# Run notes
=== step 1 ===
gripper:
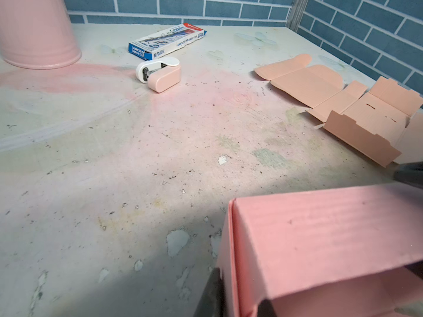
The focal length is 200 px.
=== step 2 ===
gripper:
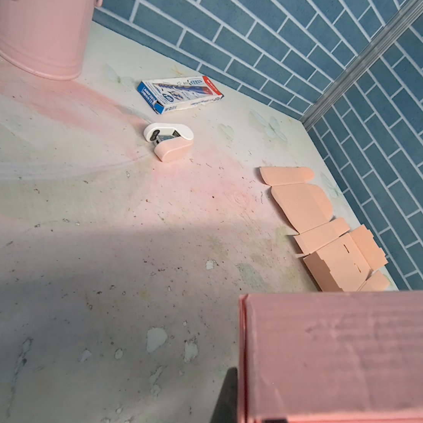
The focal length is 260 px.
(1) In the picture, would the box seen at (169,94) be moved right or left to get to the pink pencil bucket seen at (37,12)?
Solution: Left.
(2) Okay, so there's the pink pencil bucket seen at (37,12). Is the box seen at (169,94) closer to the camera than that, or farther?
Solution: Farther.
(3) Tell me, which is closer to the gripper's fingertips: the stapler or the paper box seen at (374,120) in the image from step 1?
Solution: The stapler.
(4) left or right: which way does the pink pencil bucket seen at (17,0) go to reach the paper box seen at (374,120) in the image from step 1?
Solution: Right.
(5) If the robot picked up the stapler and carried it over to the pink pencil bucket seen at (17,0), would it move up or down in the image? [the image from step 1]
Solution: Up.
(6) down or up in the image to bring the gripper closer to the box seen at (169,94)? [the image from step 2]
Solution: Up.
